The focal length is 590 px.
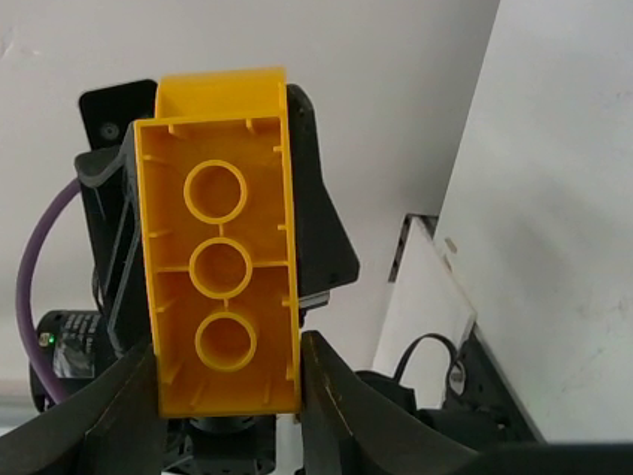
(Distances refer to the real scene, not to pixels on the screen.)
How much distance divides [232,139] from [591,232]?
0.303 metres

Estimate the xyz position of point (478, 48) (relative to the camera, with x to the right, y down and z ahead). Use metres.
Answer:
(0.159, -0.187, 0.612)

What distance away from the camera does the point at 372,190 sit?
0.677 meters

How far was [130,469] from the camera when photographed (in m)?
0.091

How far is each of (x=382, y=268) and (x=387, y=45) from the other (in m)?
0.261

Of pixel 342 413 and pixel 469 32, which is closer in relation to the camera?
pixel 342 413

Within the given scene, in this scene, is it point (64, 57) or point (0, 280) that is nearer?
point (64, 57)

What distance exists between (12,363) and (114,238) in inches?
21.81

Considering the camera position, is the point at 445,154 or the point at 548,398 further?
the point at 445,154

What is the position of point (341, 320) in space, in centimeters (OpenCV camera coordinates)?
(3.0, 10.6, 75.8)

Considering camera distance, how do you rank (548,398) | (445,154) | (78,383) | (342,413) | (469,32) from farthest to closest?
(445,154) → (469,32) → (548,398) → (78,383) → (342,413)

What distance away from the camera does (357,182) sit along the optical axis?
67.0 centimetres

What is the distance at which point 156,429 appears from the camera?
4.41 inches

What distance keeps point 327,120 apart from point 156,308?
524 millimetres

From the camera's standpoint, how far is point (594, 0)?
0.389 metres

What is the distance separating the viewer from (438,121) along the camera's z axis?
0.647 metres

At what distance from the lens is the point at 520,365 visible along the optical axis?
0.433m

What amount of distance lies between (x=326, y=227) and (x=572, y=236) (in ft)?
0.814

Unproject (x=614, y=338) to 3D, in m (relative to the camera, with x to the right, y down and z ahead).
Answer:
(0.164, 0.056, 0.339)

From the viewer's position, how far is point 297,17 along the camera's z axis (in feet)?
1.884

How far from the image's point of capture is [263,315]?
13.0 cm

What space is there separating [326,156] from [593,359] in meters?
0.366

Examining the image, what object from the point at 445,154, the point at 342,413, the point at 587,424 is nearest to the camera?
the point at 342,413
